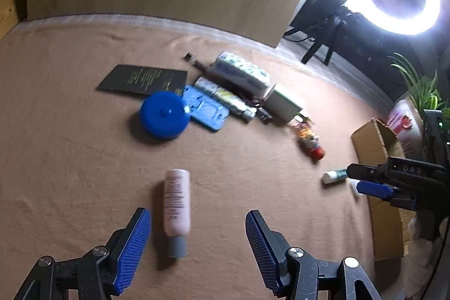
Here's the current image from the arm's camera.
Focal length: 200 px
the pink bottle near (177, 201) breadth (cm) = 2.1
